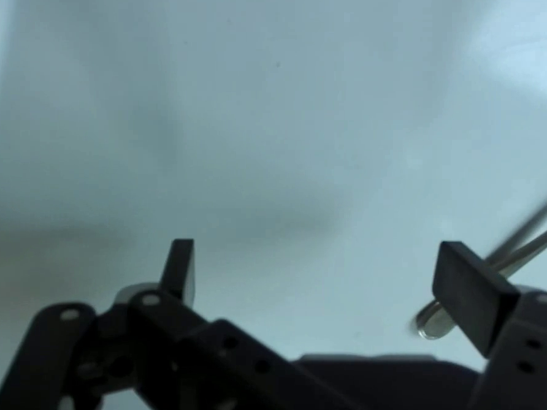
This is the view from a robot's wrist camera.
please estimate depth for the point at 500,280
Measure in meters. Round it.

approx. 0.13 meters

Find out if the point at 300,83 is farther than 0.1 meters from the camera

yep

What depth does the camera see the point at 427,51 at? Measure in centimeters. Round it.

approx. 16 centimeters

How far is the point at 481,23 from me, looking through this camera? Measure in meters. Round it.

approx. 0.16 meters

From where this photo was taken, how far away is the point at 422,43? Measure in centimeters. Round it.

approx. 15 centimeters

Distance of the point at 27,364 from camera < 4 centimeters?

nope

